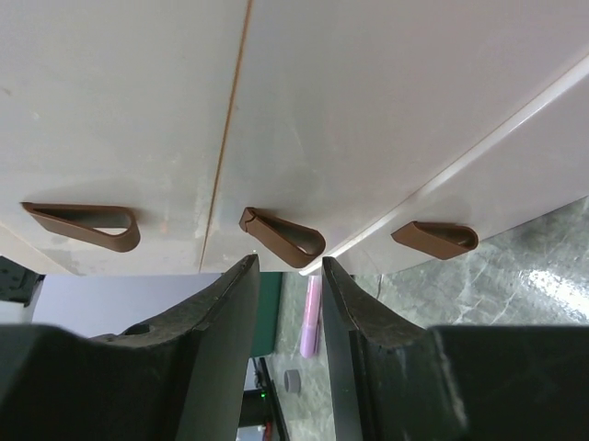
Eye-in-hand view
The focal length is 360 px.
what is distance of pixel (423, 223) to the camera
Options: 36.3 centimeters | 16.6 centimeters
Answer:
16.6 centimeters
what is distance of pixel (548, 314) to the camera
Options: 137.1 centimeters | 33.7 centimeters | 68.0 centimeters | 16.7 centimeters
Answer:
16.7 centimeters
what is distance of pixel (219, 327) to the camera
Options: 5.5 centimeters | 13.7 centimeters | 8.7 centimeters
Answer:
8.7 centimeters
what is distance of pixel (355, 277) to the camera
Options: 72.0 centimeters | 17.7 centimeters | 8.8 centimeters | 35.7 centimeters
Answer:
35.7 centimeters
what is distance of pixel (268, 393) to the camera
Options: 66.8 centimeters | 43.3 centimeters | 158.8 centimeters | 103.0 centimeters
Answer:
66.8 centimeters
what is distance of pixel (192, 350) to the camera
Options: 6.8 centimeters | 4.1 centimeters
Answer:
6.8 centimeters
